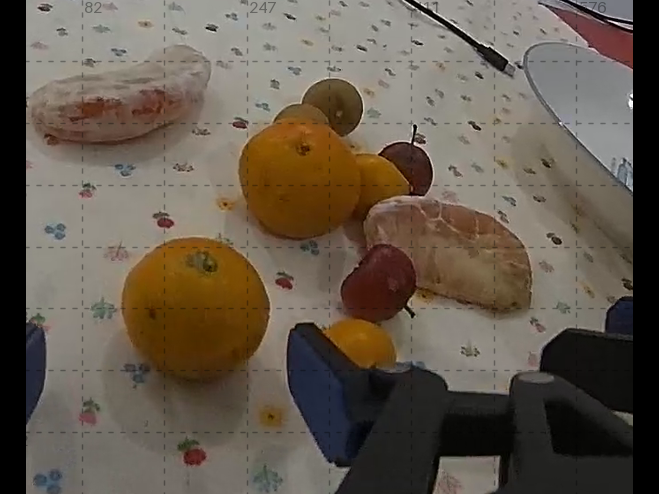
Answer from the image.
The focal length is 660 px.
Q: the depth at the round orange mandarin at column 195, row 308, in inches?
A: 6.4
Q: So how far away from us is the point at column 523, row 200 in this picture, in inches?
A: 12.2
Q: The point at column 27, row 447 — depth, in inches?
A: 5.7
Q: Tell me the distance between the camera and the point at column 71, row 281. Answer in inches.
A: 7.4
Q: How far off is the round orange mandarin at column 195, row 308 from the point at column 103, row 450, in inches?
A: 1.7
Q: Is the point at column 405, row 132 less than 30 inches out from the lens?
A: Yes.
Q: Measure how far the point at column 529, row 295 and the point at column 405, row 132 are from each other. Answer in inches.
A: 4.1
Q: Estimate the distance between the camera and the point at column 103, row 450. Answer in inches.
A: 6.1
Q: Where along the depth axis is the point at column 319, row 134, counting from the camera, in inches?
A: 8.8
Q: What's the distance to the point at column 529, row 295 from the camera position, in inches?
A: 9.9
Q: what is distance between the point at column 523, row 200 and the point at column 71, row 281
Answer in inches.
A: 8.4
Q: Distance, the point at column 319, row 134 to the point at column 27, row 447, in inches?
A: 5.4
